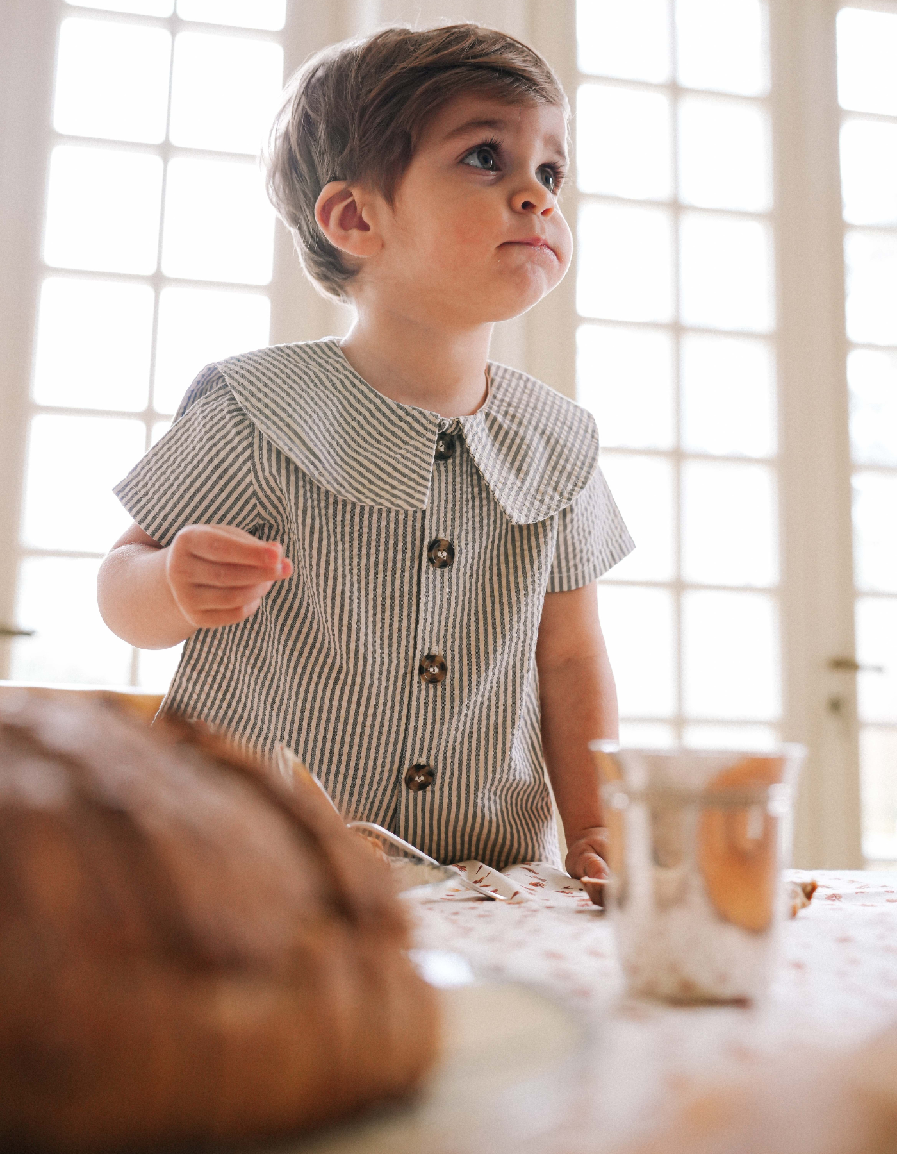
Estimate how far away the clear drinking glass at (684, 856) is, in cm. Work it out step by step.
Endpoints: (696, 748), (696, 1002)
Actual span ≈ 7.3 cm
Span in the image = 1002 − 748 = 254 px
Focal length ≈ 1020 px
Depth = focal length × actual span ÷ span in the image = 1020 × 7.3 ÷ 254 = 29.3 cm
